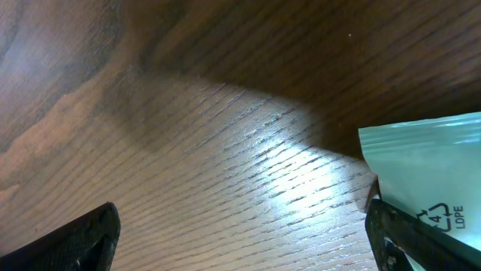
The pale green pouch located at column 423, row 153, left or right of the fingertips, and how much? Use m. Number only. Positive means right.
0.059
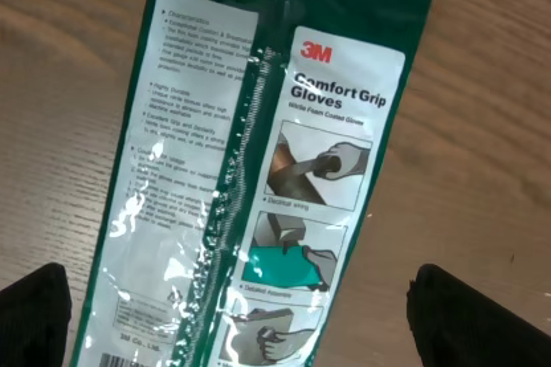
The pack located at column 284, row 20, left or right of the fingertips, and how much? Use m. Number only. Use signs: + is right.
0.023
